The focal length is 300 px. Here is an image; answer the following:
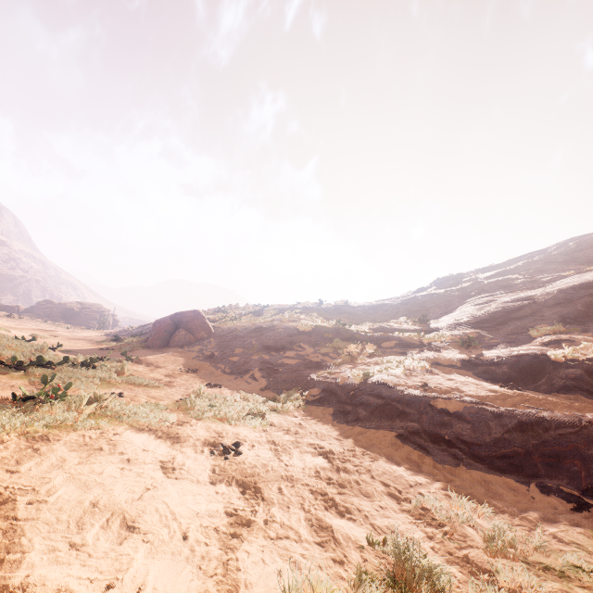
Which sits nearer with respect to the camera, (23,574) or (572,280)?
(23,574)

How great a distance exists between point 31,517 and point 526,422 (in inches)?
273

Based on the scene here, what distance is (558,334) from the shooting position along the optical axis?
9.90 m

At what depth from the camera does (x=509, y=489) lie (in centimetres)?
430

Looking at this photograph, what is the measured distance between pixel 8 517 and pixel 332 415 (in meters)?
6.06

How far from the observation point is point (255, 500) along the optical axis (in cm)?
319

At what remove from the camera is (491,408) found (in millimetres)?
5949

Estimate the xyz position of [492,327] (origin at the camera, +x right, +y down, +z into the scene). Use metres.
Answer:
(8.57, 1.36, 12.96)

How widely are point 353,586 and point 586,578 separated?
91.5 inches

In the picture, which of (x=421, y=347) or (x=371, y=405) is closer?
(x=371, y=405)

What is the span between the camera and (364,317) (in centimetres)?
2581

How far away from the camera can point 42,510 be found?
93.7 inches

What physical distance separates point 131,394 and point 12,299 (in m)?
94.3

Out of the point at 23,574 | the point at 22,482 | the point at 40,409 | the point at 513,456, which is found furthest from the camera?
the point at 513,456

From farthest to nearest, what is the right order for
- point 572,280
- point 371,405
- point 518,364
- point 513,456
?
point 572,280 → point 518,364 → point 371,405 → point 513,456

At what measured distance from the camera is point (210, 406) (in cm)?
673

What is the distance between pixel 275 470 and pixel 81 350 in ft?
48.1

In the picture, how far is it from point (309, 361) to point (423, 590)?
943cm

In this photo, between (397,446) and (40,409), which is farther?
(397,446)

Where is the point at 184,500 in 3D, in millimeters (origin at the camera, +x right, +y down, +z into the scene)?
(-1105, 2023, 2936)

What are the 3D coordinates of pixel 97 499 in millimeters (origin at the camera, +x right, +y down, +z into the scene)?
(-1770, 1811, 2641)

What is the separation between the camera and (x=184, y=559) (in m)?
2.18

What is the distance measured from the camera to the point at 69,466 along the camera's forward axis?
3.15m
